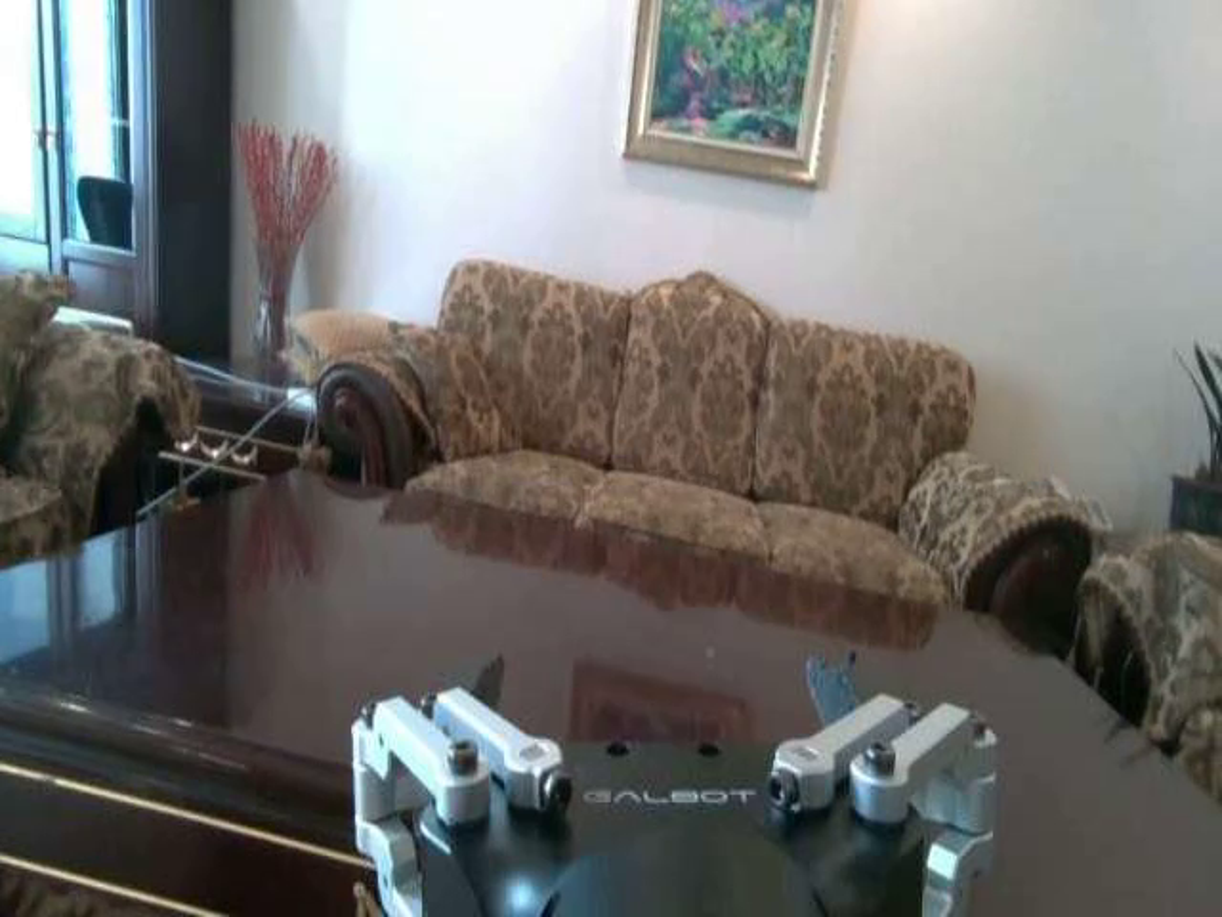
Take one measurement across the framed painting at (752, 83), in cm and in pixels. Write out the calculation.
Real span ~ 78.4 cm
Endpoints: (635, 70), (829, 93)
Span in the image = sqrt((829 - 635)**2 + (93 - 70)**2) = 195 px
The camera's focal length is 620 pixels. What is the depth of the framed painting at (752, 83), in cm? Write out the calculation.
Depth = focal length * real span / span in the image = 620 * 78.4 / 195 = 249.3 cm
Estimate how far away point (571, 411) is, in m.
2.402
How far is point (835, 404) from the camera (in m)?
2.284
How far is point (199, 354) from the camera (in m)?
2.778
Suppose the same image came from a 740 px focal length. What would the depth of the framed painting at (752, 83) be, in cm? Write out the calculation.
Depth = focal length * real span / span in the image = 740 * 78.4 / 195 = 297.5 cm
